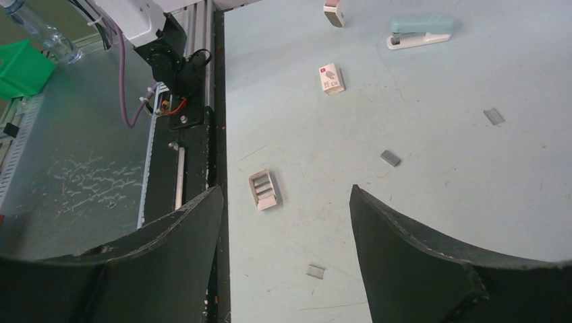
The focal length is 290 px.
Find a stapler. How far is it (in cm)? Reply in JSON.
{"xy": [417, 29], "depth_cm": 48.4}
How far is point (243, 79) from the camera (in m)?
0.585
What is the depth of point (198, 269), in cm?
10.9
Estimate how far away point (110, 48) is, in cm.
75.8
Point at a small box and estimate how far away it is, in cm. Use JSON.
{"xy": [330, 77], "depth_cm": 50.8}
